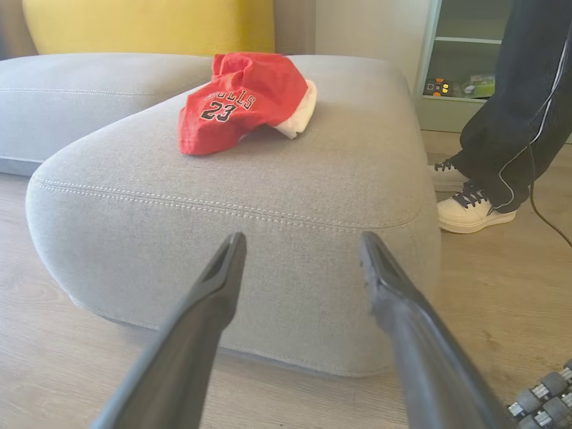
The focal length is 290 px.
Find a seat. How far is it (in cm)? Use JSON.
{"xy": [266, 196], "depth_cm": 31.6}
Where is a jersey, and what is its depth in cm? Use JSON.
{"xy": [241, 101], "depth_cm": 35.3}
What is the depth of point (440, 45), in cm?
140.8
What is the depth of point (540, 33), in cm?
55.2
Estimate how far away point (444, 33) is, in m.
1.36
